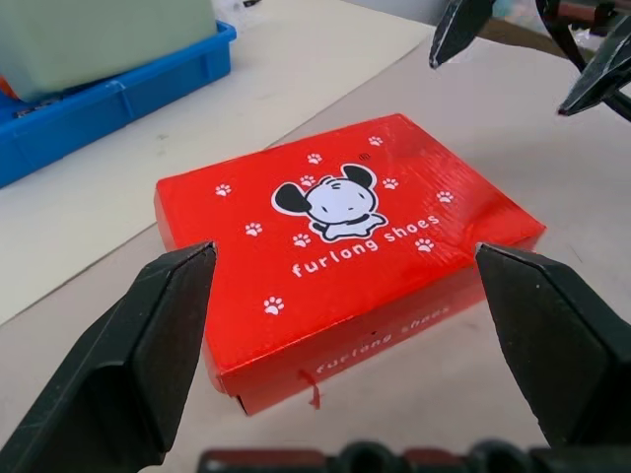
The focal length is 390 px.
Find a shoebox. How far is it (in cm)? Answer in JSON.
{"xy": [345, 231], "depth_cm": 23.3}
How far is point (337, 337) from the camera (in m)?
0.208
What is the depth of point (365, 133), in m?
0.304
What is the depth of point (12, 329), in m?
0.279
